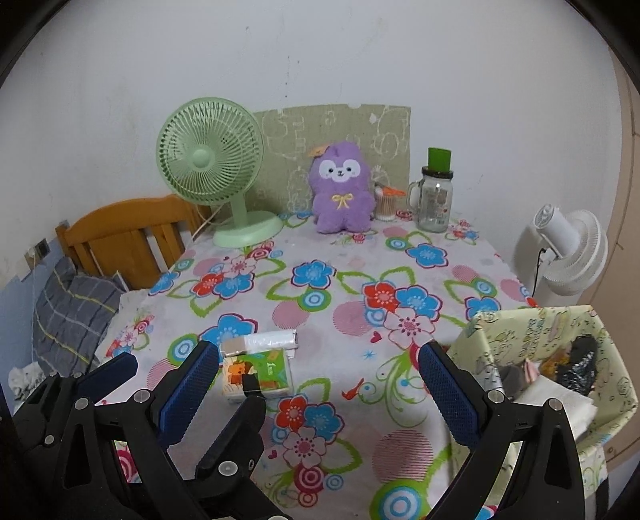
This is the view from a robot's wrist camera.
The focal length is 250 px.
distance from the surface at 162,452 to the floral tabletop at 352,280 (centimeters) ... 36.2
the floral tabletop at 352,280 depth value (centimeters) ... 39.1
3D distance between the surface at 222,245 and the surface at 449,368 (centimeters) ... 53.0
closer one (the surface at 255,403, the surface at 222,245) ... surface at 255,403
